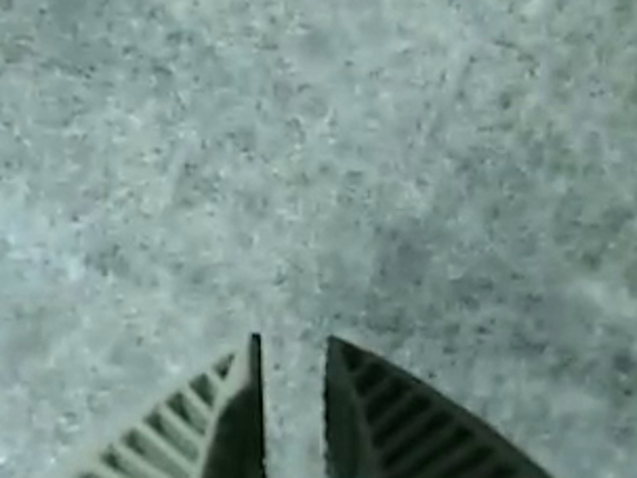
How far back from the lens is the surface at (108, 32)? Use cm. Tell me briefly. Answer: The surface at (108, 32) lies at roughly 14.0 cm from the camera.
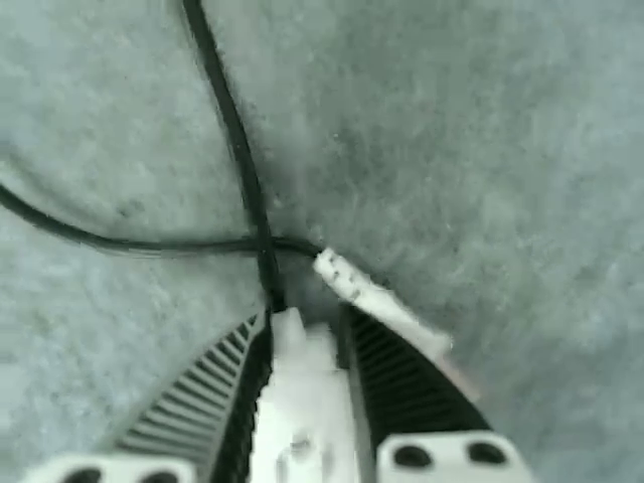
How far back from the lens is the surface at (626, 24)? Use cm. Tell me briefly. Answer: The surface at (626, 24) lies at roughly 10.2 cm from the camera.
